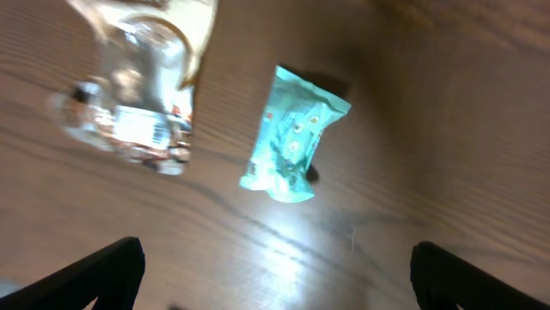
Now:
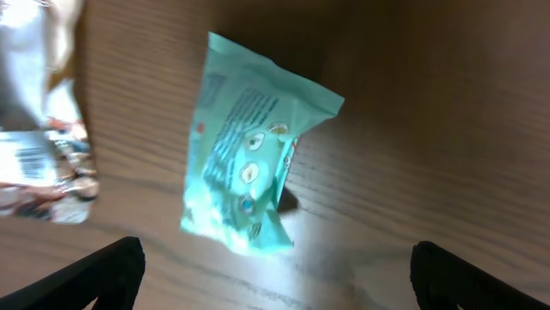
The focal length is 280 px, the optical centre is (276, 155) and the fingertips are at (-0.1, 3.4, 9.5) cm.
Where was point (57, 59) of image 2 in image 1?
[187, 73]
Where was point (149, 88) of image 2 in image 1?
[235, 96]
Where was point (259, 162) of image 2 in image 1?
[299, 141]
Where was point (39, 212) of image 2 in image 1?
[154, 165]
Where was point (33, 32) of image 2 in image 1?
[178, 57]
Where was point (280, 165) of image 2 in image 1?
[310, 147]
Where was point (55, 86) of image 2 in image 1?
[182, 88]
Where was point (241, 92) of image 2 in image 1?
[295, 98]
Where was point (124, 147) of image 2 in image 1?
[212, 130]
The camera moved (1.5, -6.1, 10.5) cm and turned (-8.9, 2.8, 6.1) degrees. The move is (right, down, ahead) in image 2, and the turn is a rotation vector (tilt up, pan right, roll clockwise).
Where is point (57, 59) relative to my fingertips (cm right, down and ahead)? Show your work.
Match in image 1: (187, 73)
Lens distortion: small
Without the rotation = (187, 73) rotated by (8.9, -2.8, -6.1) degrees = (155, 33)
Parallax in x = 155 - 57 = 98 px
Pixels from centre = 155 - 276 = -121 px
Depth = (focal length × move right - pixels from centre × move ahead) / parallax = (280 × 1.5 - (-121) × 10.5) / 98 = (420 - (-1270.5)) / 98 = 1690.5 / 98 = 17.2 cm
Right of the camera ≈ -13.7 cm
Down from the camera ≈ -5.9 cm
Offset = (right, down, depth) - fingertips = (-13.7, -5.9, 17.2) - (-0.1, 3.4, 9.5) = (-13.6, -9.3, 7.7) cm
Would closing now pinch that exact spot? no
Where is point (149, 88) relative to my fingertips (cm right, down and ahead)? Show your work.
Match in image 1: (235, 96)
Lens distortion: small
Without the rotation = (235, 96) rotated by (8.9, -2.8, -6.1) degrees = (210, 54)
Parallax in x = 210 - 149 = 61 px
Pixels from centre = 210 - 276 = -66 px
Depth = (focal length × move right - pixels from centre × move ahead) / parallax = (280 × 1.5 - (-66) × 10.5) / 61 = (420 - (-693)) / 61 = 1113 / 61 = 18.2 cm
Right of the camera = (x - centre x) × depth / focal length = (149 - 276) × 18.2 / 280 = -8.3 cm
Down from the camera = (y - centre y) × depth / focal length = (88 - 155) × 18.2 / 280 = -4.4 cm
Offset = (right, down, depth) - fingertips = (-8.3, -4.4, 18.2) - (-0.1, 3.4, 9.5) = (-8.2, -7.8, 8.7) cm
Would closing now pinch that exact spot? no
